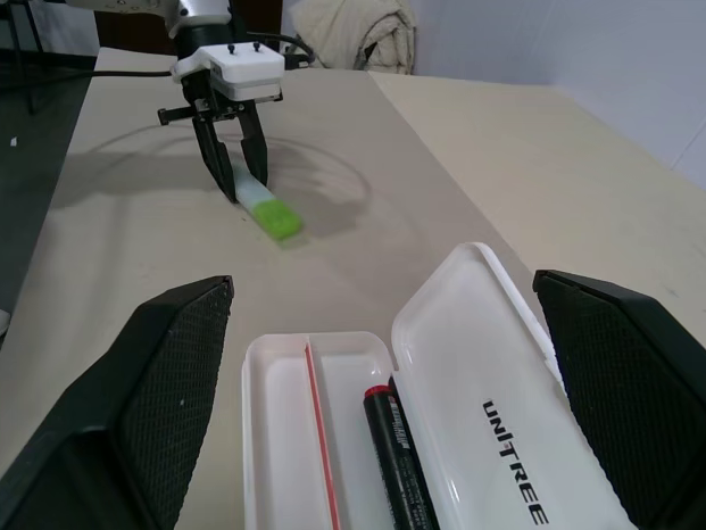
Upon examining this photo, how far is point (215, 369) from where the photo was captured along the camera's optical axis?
91 mm

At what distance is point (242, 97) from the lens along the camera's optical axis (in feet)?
1.01

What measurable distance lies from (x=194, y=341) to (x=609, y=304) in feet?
0.24

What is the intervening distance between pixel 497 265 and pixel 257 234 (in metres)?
0.22

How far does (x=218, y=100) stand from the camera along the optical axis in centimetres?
34.1

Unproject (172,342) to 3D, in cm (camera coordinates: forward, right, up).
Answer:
(7.0, -2.8, -1.2)

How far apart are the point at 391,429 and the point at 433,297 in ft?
0.24

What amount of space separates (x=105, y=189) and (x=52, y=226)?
0.06 metres

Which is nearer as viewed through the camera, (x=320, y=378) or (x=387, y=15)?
(x=320, y=378)

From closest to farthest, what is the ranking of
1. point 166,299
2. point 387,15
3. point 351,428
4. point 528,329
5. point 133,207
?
point 166,299, point 528,329, point 351,428, point 133,207, point 387,15

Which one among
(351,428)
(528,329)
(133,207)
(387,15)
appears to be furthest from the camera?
(387,15)

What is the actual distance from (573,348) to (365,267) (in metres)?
0.28

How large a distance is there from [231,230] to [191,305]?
0.30 metres

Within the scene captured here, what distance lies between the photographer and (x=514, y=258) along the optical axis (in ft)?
1.35

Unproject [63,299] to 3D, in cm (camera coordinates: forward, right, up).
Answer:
(29.0, -19.0, -2.3)

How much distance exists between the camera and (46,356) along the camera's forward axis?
0.26m

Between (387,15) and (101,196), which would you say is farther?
(387,15)

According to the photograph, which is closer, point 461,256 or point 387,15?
point 461,256

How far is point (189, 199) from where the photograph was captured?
39.4 cm

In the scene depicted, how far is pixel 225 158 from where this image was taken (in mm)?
374

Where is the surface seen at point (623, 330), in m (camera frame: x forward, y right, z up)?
(0.072, 0.044, -0.011)

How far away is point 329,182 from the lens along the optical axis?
455mm

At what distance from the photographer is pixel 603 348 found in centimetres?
7.7
